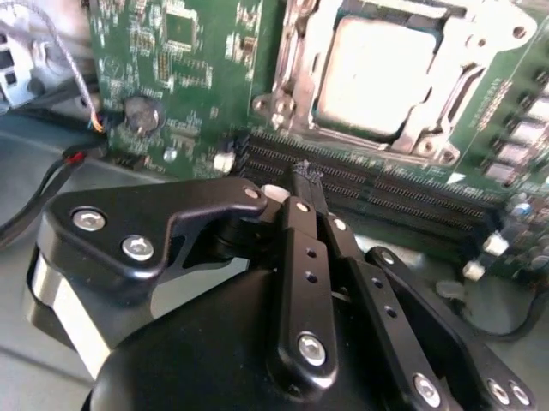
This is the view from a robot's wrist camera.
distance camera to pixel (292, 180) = 0.144 m.
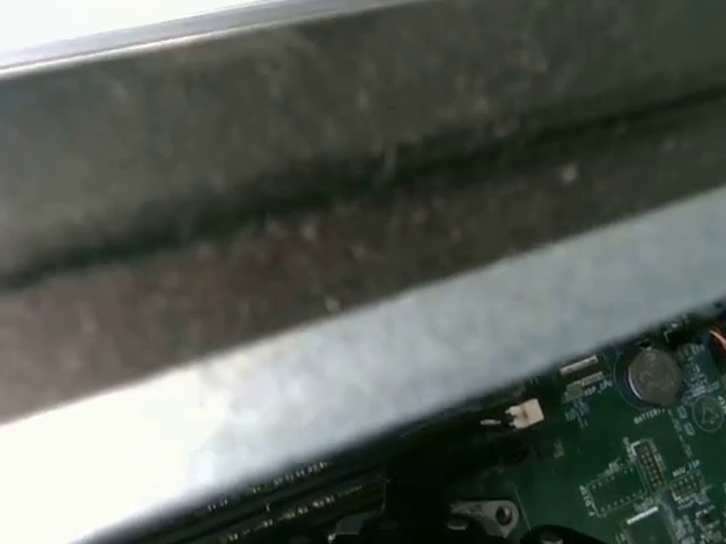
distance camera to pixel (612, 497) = 0.173 m.
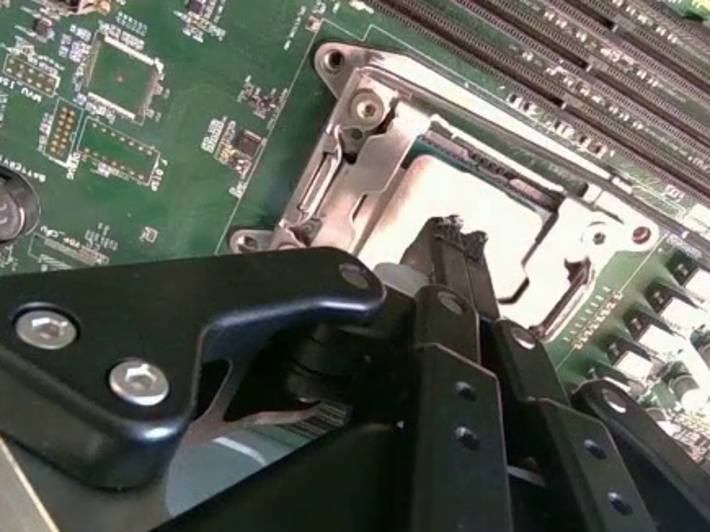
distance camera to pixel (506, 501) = 0.073 m.
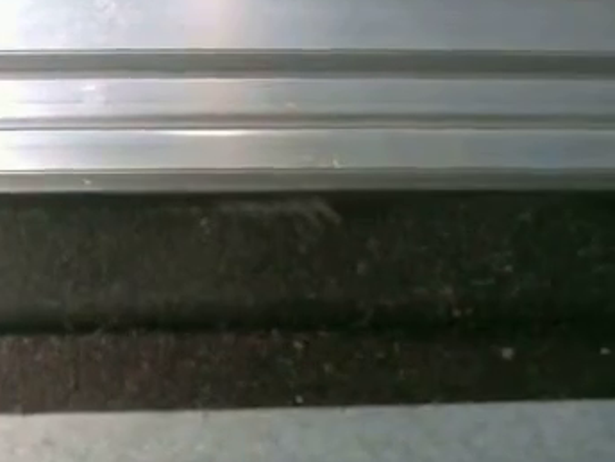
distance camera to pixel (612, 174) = 0.243 m.
